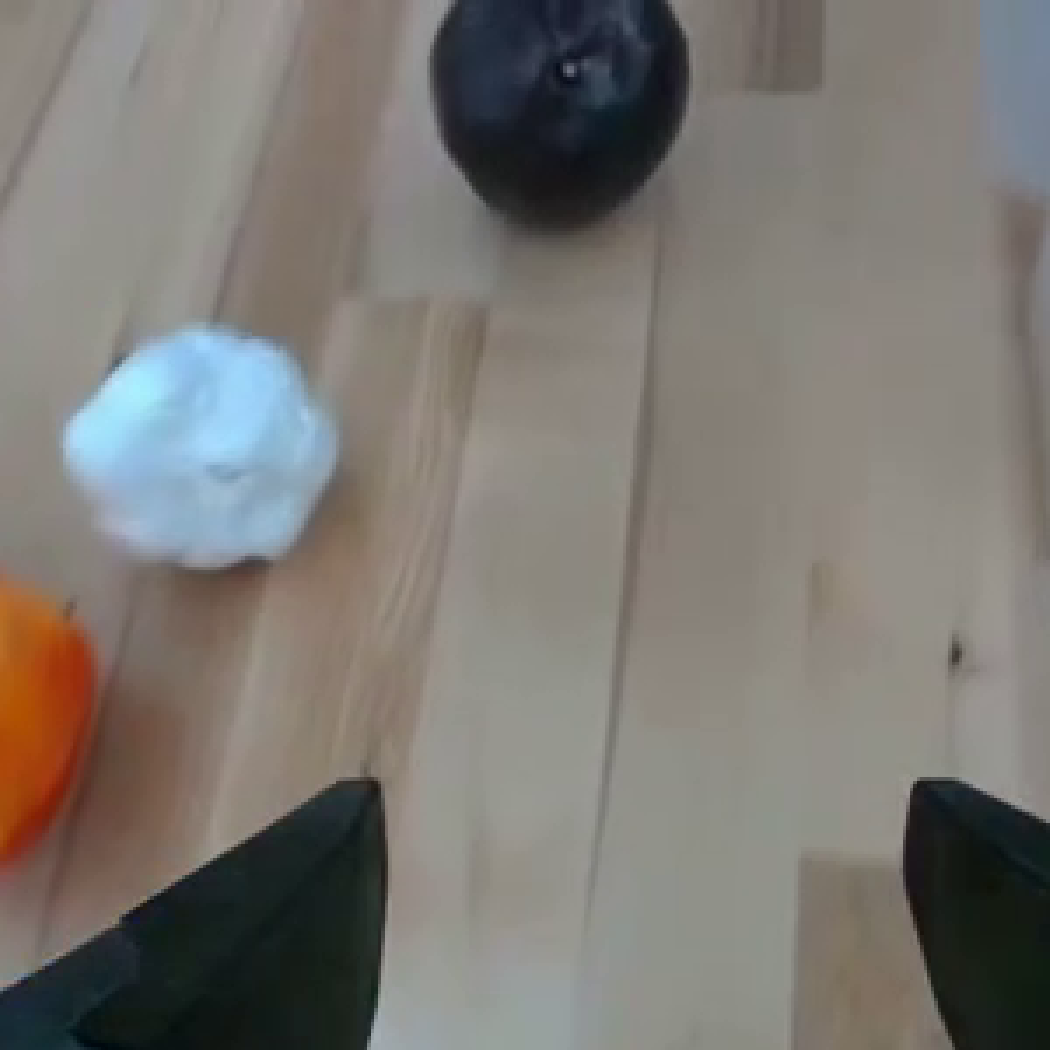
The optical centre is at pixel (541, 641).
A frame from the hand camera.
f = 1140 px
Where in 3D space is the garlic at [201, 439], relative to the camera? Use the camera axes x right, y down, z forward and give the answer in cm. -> [-7.5, -4.5, 24.9]
